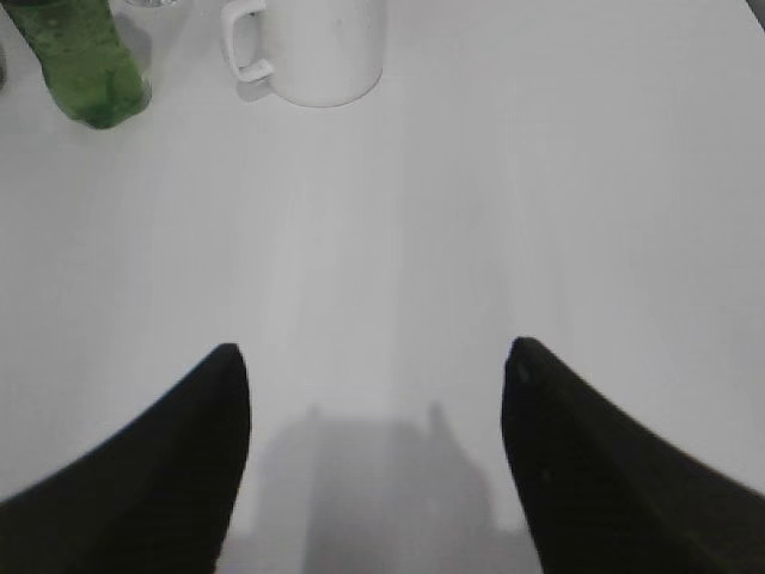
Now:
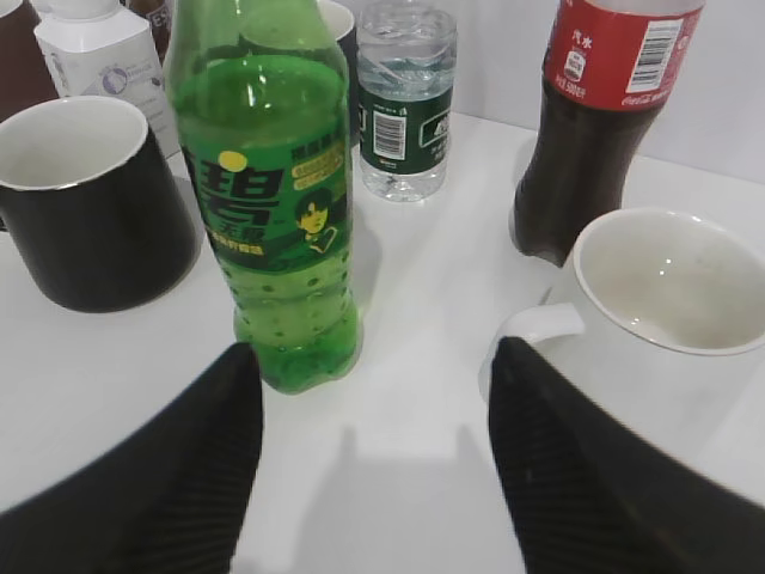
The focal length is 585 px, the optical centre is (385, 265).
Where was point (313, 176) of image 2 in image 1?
out of view
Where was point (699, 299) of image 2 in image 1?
out of view
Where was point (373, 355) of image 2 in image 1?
[160, 96]
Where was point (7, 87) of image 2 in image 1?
out of view
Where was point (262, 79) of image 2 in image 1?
out of view
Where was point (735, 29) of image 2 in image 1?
out of view
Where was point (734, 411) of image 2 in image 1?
[396, 62]
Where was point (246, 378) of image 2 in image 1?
on the gripper
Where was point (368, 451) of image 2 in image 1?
[170, 142]
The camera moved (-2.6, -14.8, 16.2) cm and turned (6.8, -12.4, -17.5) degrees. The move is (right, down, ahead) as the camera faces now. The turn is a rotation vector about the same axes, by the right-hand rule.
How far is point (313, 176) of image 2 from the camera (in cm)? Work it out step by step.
Same point in image 1: out of view, so can't triangulate
Depth by eye ≈ 19.9 cm
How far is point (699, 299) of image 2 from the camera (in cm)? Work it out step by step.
Same point in image 1: out of view, so can't triangulate
Depth by eye ≈ 26.2 cm
